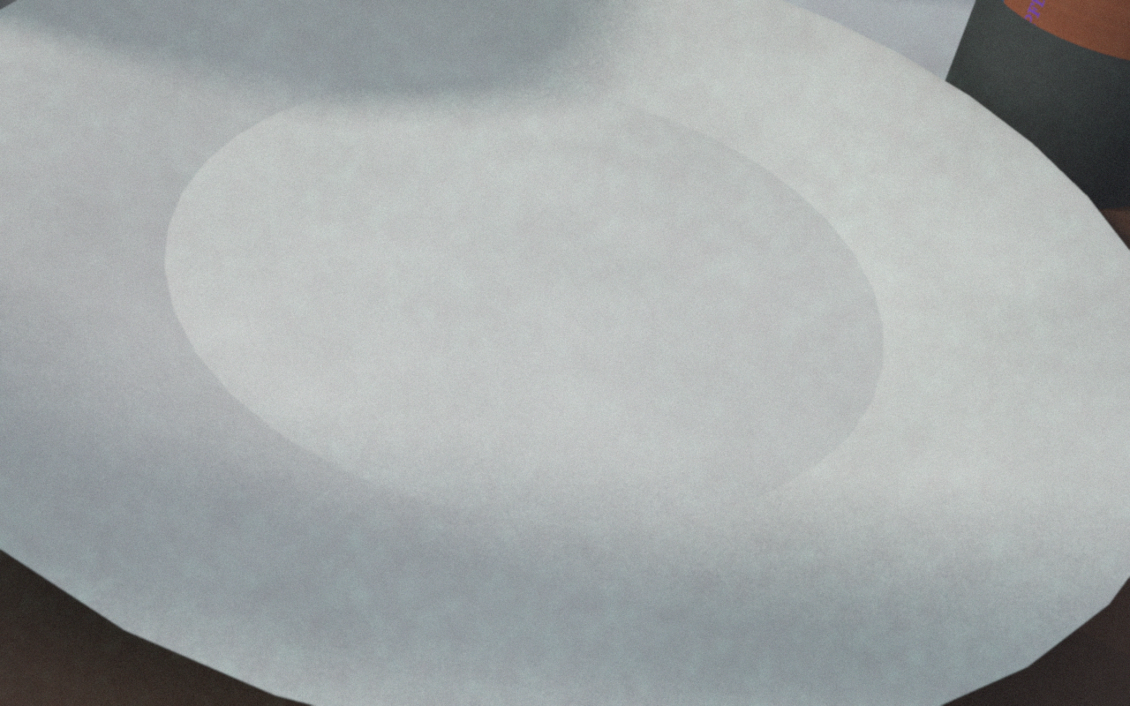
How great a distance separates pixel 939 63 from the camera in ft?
1.292

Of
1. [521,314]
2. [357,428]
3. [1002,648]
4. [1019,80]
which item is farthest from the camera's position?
[1019,80]

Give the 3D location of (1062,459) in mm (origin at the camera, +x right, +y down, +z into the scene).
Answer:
(88, 19, 245)

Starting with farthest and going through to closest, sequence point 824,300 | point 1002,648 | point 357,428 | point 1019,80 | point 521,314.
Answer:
1. point 1019,80
2. point 824,300
3. point 521,314
4. point 357,428
5. point 1002,648

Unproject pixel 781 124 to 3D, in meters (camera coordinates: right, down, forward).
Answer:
(0.052, -0.055, 0.334)

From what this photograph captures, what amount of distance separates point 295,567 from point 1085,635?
0.433ft

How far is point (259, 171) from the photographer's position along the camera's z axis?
0.951 ft

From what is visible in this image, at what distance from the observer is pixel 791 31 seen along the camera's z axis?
35.5 centimetres

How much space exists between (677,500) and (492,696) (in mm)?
63

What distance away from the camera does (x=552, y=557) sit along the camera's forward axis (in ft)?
0.712

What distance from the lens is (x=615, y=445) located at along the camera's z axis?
0.244 m

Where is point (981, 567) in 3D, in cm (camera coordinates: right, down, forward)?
(6.6, 3.4, 22.0)

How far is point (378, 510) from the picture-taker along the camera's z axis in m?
0.220

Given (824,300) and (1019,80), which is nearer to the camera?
(824,300)

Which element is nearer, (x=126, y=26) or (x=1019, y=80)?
(x=126, y=26)

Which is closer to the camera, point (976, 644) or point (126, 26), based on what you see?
point (976, 644)

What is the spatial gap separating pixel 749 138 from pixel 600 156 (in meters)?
0.039

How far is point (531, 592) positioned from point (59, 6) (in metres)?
0.179

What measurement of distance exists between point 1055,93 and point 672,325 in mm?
123

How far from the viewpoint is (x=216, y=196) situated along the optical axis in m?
0.281

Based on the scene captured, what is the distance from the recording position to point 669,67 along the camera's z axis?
0.345 m

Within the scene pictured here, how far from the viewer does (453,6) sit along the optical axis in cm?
34.6

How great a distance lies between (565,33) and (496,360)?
12.4 centimetres
